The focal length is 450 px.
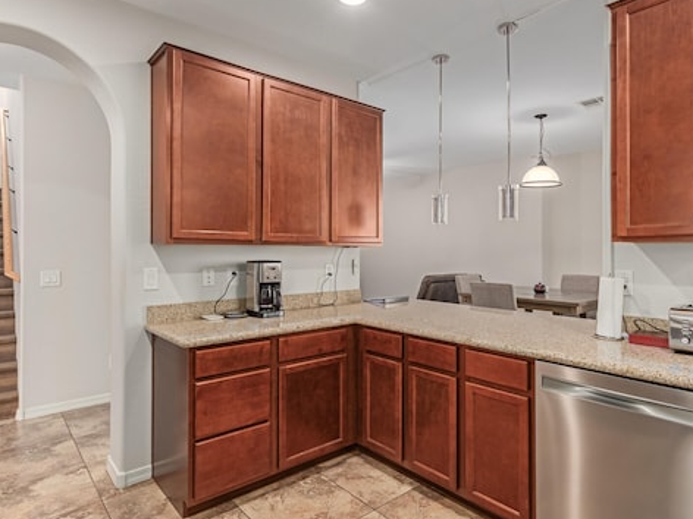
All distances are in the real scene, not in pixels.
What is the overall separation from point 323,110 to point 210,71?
81cm

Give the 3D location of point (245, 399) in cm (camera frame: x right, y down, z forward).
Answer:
(-52, 72, 236)

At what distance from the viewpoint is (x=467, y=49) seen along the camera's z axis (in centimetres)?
310

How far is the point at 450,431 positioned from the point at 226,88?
2.26 metres

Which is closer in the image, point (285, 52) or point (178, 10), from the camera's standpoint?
point (178, 10)

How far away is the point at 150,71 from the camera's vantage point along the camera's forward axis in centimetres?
262

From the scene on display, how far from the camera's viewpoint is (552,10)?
2.56 metres

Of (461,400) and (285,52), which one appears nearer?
(461,400)

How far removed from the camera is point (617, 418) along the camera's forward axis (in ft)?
5.52

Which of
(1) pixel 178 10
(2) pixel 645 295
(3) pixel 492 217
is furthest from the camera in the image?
(3) pixel 492 217

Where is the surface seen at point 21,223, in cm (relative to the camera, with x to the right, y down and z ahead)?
(-247, -28, 347)

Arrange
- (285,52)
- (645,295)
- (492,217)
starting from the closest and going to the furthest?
(645,295) < (285,52) < (492,217)

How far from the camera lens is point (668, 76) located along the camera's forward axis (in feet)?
5.98

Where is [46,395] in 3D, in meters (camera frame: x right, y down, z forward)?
(-2.34, 1.06, 3.61)

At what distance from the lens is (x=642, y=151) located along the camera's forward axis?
190cm

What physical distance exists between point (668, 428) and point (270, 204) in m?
2.25

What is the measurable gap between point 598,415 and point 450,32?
2.41 metres

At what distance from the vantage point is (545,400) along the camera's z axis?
74.1 inches

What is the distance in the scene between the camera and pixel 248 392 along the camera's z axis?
7.77ft

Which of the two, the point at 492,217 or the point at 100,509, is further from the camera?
the point at 492,217

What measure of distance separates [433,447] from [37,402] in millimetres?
3086

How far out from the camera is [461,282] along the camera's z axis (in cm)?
601

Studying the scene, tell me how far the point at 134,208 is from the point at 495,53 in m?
2.66
